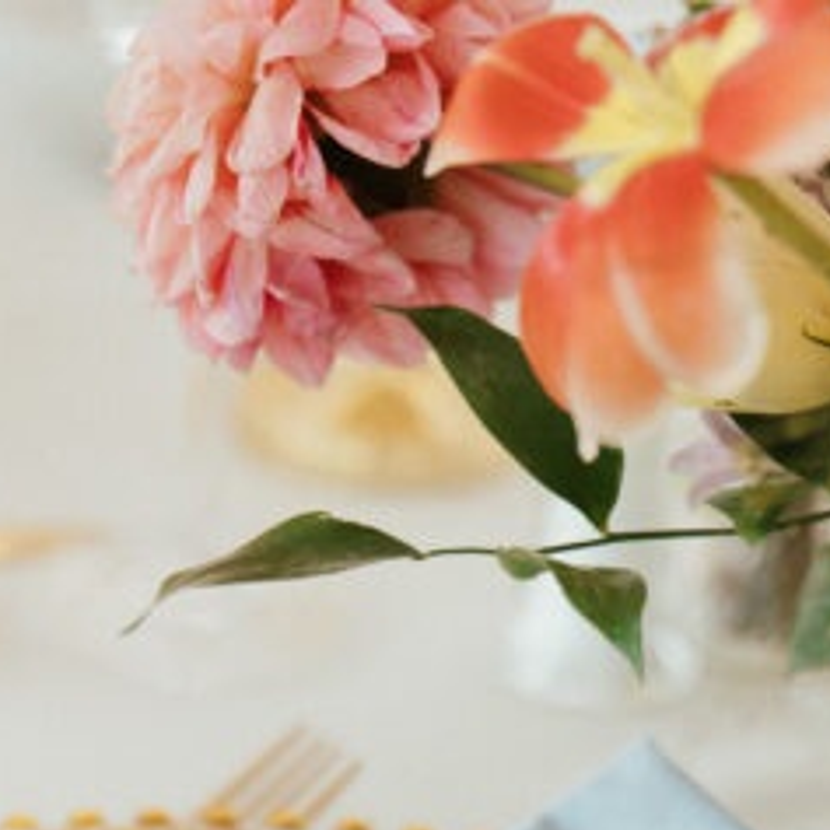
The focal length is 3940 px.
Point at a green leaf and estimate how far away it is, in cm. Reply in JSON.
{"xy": [288, 555], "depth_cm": 66.8}
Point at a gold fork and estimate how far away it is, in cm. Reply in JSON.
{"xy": [278, 793], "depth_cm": 88.3}
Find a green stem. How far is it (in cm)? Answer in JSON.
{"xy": [660, 534], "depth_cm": 68.1}
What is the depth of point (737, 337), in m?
0.551
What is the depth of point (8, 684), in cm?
93.0
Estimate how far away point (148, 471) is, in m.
1.076
